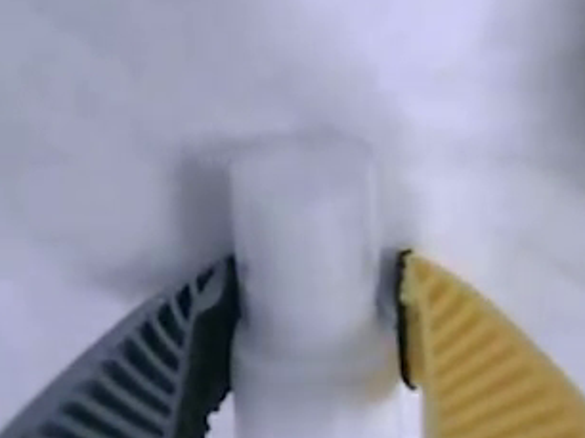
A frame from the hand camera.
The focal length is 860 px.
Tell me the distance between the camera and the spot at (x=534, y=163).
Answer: 0.118 m
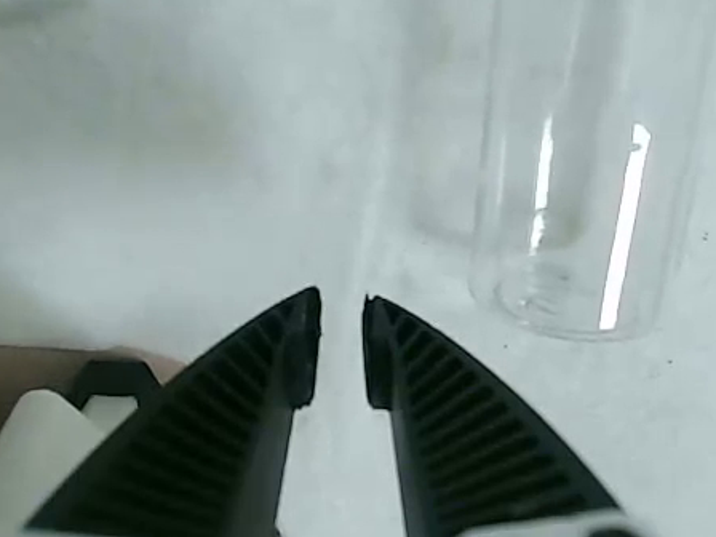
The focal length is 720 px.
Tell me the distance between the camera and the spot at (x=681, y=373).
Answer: 0.189 m
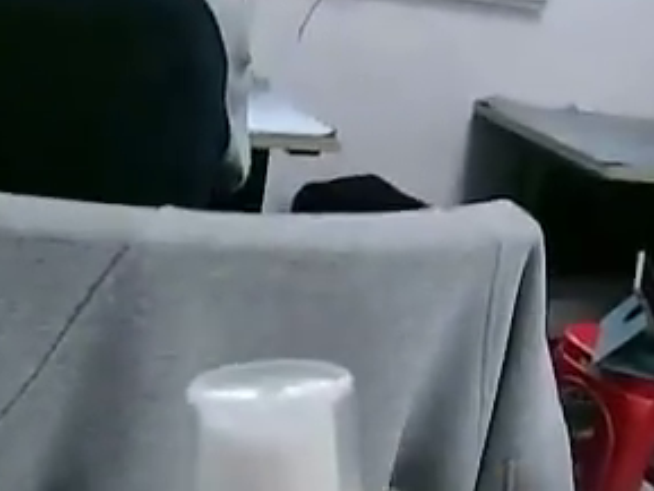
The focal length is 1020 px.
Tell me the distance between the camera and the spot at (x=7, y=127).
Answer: 0.738 m
